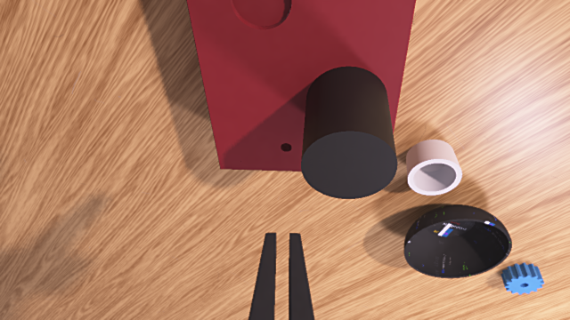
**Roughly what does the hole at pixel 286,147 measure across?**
0.8 cm

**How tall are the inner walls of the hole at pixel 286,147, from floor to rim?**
0.6 cm

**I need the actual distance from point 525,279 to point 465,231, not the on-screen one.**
9.0 cm

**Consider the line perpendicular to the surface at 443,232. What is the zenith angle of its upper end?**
1°

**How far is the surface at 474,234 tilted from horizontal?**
36°

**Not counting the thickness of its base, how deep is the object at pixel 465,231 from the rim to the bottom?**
3.1 cm

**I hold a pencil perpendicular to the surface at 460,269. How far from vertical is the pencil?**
80°

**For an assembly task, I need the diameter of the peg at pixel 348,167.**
4.9 cm

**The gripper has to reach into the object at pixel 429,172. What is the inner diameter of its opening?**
3.1 cm

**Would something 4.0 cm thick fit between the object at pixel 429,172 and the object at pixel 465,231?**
no

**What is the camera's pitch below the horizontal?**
46°

